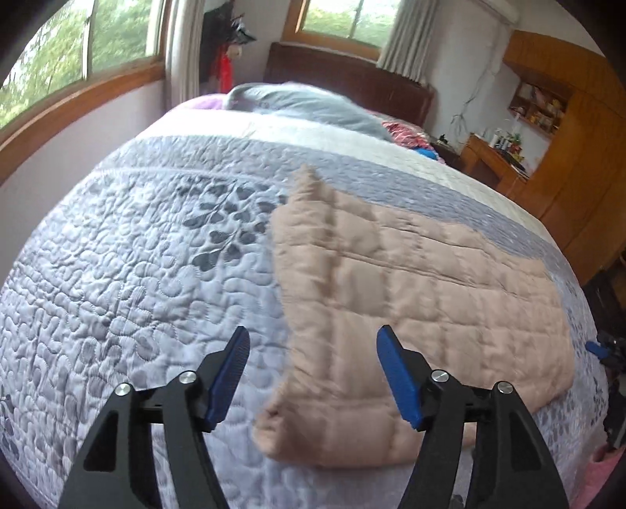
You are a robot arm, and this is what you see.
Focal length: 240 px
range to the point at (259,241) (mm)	257
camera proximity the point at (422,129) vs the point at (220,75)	point at (220,75)
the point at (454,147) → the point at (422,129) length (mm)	610
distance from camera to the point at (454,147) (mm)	2336
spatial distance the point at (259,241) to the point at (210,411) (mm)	211
